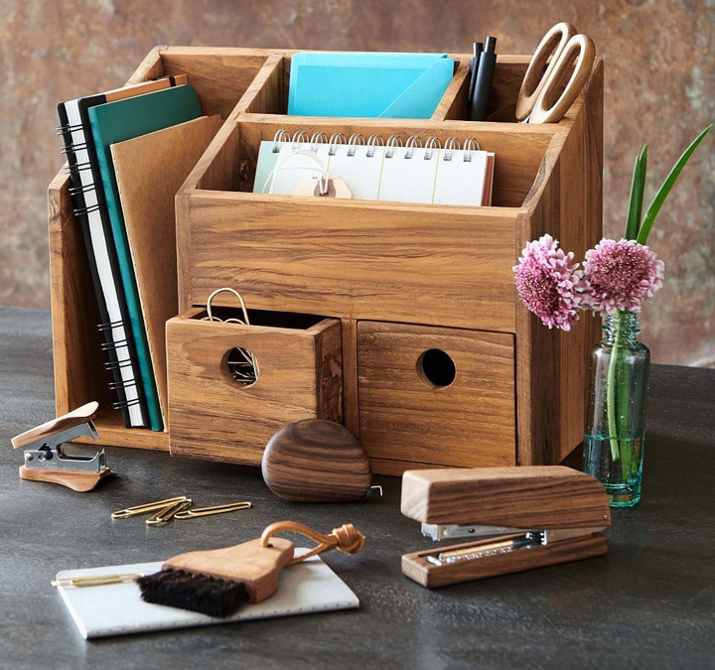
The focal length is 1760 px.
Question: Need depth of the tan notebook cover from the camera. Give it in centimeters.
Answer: 113.5

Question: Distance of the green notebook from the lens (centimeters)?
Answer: 110.1

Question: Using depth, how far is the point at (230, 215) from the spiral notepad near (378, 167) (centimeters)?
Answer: 9.7

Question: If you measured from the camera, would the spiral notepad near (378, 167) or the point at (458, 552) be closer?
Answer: point at (458, 552)

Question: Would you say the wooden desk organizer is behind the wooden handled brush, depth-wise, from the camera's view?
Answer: yes

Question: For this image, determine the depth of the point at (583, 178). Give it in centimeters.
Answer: 111.5

